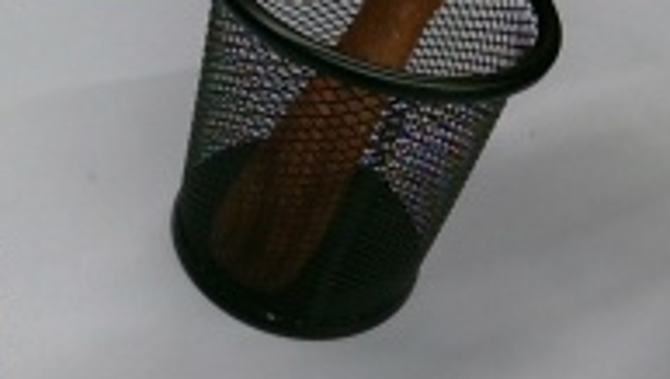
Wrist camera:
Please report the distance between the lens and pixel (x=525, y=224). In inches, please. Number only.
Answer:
11.4
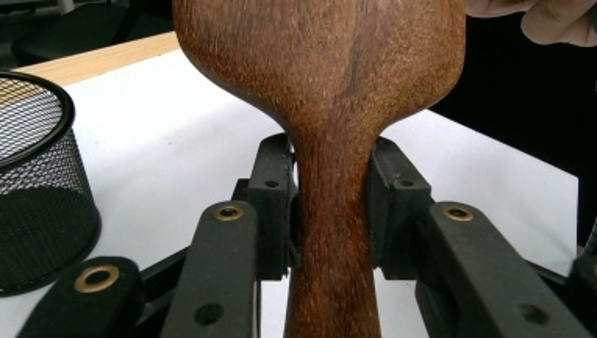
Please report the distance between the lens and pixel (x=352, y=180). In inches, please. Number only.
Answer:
3.3
